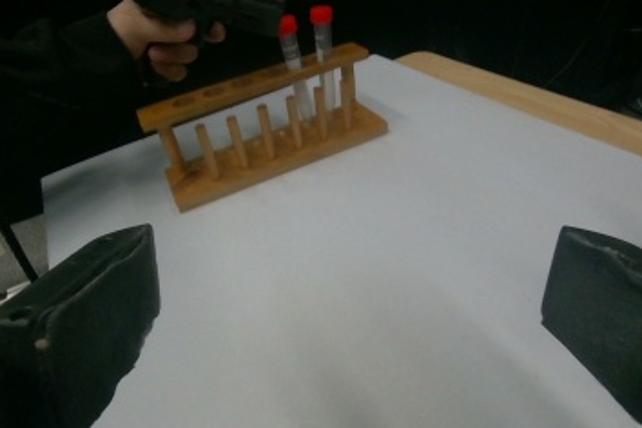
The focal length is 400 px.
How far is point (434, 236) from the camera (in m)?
0.32
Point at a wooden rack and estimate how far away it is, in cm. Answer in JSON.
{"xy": [229, 167], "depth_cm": 40.8}
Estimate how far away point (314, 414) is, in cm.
22.5
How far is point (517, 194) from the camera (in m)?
0.34
